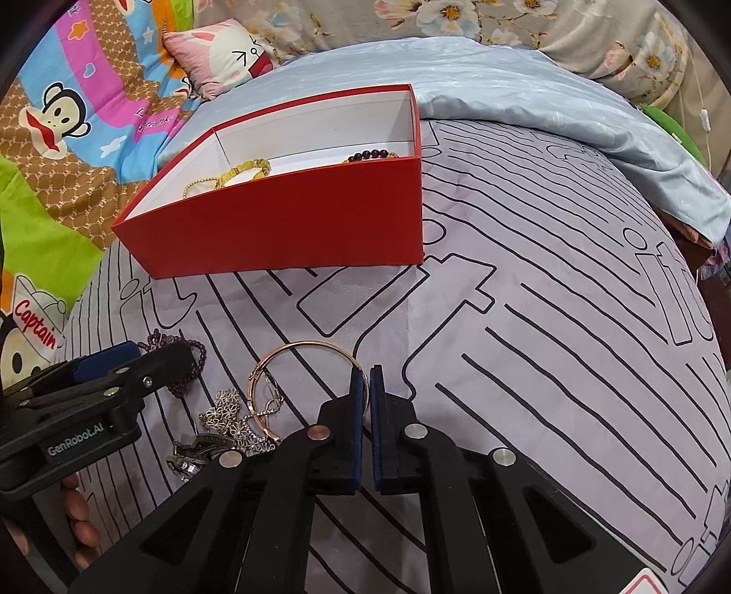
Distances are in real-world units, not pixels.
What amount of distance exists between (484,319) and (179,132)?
2.147ft

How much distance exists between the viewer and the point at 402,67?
413 millimetres

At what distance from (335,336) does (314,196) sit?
69 millimetres

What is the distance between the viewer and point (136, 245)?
16.0 centimetres

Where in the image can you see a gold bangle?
(311, 344)

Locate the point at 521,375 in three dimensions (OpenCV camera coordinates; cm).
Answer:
(7.2, 3.1, 11.5)

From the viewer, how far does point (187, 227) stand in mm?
144

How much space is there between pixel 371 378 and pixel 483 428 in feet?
0.18

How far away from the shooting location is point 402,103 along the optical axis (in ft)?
0.73

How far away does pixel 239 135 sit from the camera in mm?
258

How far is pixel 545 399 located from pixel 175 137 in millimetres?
663

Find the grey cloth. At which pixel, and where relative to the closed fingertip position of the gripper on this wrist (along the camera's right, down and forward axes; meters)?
[548,320], offset (0.094, -0.030, -0.003)

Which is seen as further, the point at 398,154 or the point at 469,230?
the point at 398,154

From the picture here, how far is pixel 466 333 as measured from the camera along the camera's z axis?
0.433 feet

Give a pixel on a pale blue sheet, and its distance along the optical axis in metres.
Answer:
(526, 92), 0.285 metres

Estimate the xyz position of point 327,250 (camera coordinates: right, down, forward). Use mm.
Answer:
(-22, -32, 155)

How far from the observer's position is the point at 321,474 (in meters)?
0.07

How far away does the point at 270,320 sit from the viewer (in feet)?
0.51

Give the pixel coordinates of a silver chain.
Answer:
(229, 414)

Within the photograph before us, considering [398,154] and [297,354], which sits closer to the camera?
[297,354]

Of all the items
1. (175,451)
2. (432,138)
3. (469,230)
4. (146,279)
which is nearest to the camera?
(175,451)
